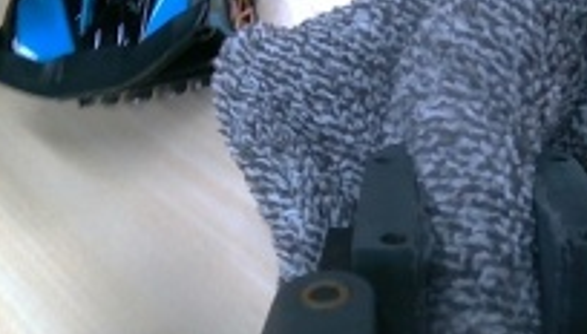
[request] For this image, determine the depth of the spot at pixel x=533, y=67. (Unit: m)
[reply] About 0.086 meters.
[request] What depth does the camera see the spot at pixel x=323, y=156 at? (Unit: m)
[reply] It's roughly 0.106 meters from the lens.
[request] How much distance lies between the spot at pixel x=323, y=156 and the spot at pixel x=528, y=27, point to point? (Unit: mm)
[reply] 39 millimeters
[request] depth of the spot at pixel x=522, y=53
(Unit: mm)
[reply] Approximately 87 millimeters.
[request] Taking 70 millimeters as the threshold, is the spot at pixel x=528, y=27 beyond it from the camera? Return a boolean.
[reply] True
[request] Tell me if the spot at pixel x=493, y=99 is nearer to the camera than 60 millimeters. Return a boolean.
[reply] False
